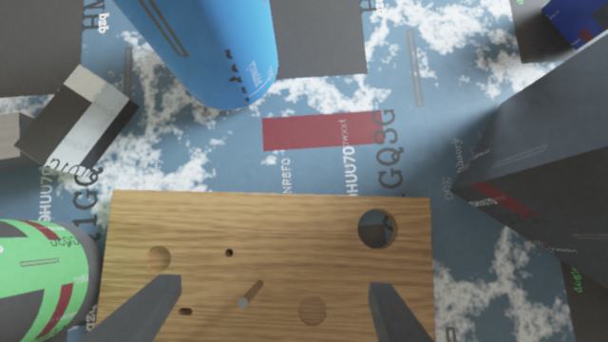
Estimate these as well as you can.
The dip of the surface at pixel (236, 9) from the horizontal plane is 90°.
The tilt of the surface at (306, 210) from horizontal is 0°.
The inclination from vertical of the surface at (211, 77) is 0°.
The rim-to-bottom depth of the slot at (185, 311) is 0.3in.
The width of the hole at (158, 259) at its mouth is 0.6in.
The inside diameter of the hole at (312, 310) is 0.6in.
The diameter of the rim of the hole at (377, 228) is 1.0in.
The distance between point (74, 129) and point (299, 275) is 6.0in.
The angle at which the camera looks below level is 80°.
